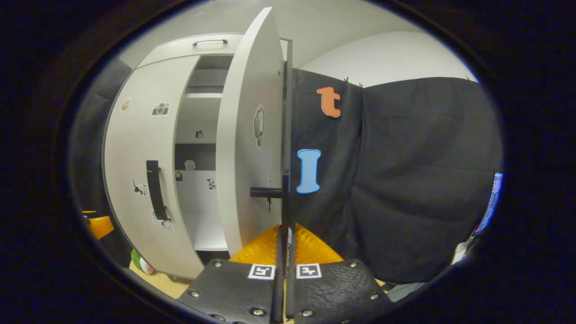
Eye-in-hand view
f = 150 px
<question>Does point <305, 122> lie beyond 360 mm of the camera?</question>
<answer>yes</answer>
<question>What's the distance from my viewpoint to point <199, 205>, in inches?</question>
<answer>roughly 20.0 in</answer>
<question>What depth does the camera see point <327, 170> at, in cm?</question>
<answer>roughly 90.2 cm</answer>
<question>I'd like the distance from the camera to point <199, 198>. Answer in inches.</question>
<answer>roughly 20.0 in</answer>
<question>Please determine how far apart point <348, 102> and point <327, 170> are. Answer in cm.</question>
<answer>roughly 62.3 cm</answer>
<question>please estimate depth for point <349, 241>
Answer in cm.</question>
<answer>roughly 99.2 cm</answer>
